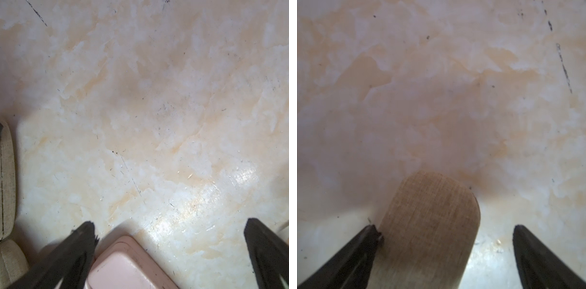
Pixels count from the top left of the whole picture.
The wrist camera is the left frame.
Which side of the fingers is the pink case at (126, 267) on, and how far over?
The TCP must translate sideways to align with the pink case at (126, 267), by 5.4 centimetres to the left.

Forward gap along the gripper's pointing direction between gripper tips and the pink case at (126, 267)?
In the pointing direction, the distance still to close between the jaws and the pink case at (126, 267) is 5.3 centimetres.

